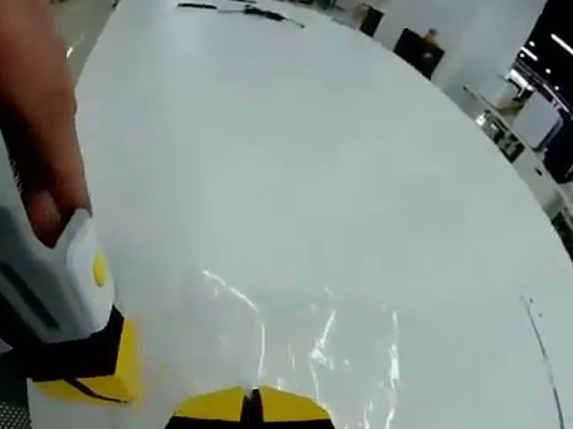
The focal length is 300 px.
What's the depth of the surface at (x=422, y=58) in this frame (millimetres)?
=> about 1914 millimetres
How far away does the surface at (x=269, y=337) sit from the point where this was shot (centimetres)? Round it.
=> about 19 centimetres
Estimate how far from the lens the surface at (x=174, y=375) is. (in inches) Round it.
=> about 6 inches
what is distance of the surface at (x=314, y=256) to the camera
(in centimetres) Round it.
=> about 25 centimetres
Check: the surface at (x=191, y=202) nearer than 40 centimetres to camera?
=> yes
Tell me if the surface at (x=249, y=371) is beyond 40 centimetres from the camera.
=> no
